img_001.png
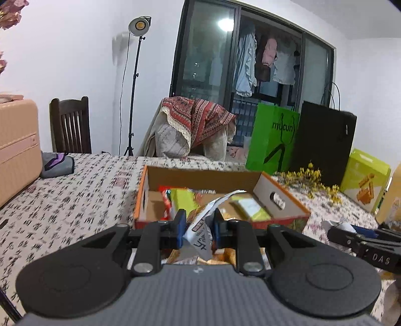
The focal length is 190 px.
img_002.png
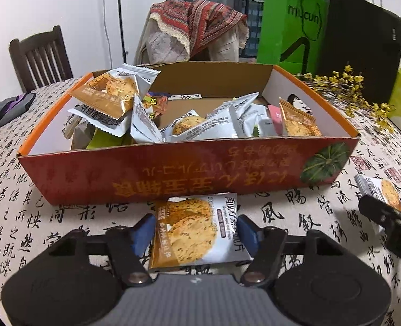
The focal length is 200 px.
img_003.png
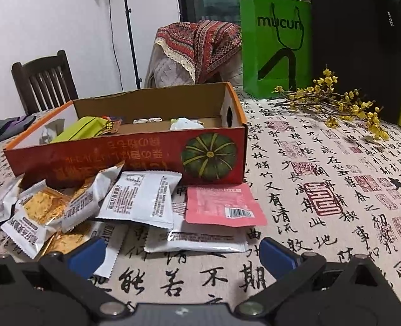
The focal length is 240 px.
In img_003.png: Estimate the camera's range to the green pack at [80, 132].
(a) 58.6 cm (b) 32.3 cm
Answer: (b)
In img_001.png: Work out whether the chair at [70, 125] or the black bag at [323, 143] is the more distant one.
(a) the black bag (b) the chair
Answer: (b)
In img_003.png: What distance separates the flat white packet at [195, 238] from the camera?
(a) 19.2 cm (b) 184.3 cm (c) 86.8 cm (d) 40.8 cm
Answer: (a)
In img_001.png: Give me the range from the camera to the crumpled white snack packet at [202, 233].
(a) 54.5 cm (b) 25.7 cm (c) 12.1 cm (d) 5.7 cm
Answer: (c)
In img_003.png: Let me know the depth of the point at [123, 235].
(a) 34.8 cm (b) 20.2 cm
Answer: (b)
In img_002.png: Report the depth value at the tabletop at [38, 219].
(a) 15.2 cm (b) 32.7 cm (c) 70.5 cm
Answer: (a)
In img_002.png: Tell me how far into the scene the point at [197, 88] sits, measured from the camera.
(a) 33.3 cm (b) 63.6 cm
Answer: (a)
